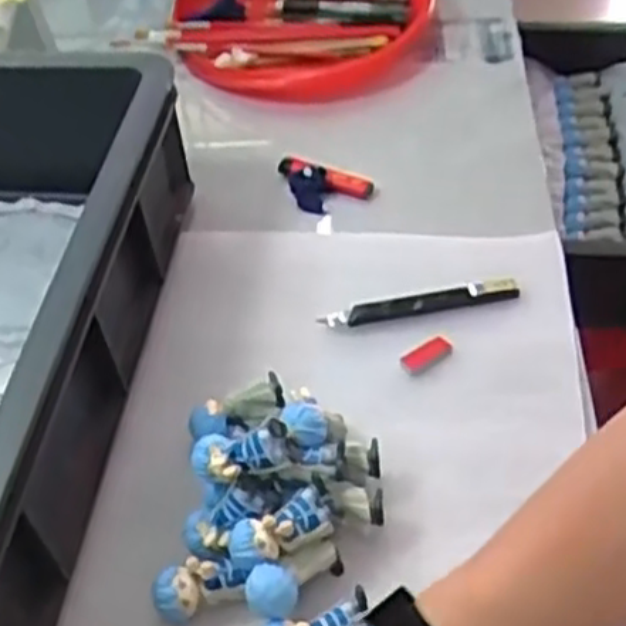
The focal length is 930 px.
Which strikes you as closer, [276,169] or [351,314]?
[351,314]

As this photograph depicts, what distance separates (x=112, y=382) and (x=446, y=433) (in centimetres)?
21.4

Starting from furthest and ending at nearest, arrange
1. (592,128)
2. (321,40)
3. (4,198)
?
(592,128)
(321,40)
(4,198)

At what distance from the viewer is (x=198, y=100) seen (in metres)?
0.879

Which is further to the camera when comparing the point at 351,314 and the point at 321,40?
the point at 321,40

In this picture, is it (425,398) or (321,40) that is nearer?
(425,398)

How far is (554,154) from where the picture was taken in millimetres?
1035

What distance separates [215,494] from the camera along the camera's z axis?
530 millimetres

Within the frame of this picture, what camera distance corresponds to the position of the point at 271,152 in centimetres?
81.6

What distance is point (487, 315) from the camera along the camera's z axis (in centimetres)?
64.7

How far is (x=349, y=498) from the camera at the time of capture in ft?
1.712

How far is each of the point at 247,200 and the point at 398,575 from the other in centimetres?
35.9

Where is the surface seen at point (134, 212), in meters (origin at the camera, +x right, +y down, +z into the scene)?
(-0.119, -0.067, 0.620)

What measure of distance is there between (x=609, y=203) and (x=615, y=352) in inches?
6.09

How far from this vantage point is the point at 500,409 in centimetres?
59.7

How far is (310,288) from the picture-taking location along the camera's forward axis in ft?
2.148

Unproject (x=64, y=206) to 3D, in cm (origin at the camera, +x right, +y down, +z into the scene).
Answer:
(-19.8, -8.5, 74.2)

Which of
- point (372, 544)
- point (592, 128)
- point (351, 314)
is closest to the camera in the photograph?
point (372, 544)

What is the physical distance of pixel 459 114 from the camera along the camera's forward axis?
0.796 meters

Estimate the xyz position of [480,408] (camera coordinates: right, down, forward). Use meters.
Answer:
(0.107, 0.061, 0.597)

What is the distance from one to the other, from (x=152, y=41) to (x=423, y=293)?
0.418 meters

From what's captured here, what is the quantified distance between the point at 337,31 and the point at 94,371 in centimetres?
47.1

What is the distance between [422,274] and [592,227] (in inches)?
14.47
